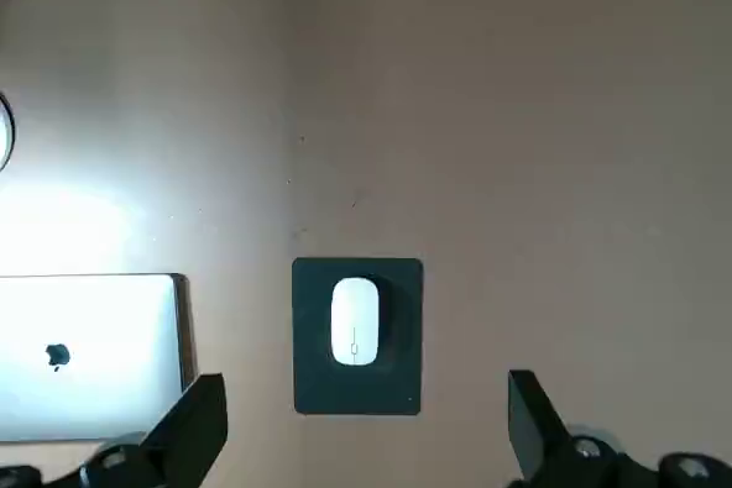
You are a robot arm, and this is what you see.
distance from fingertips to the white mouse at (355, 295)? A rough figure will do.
Approximately 42 cm.

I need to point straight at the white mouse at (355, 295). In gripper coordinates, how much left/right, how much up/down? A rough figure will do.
Left 4 cm, then down 10 cm.

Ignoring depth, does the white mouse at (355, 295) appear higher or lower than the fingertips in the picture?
Higher.

